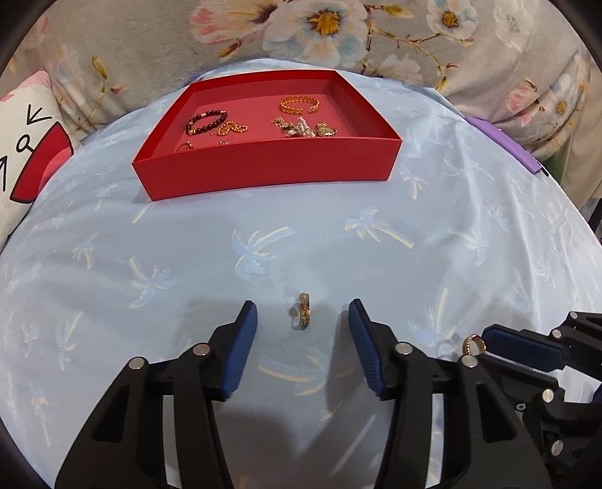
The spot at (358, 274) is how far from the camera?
15 cm
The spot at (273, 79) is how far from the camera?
31 cm
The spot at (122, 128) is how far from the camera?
29 cm
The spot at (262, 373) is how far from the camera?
10 cm
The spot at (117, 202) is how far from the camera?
19 cm
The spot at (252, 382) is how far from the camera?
10 cm
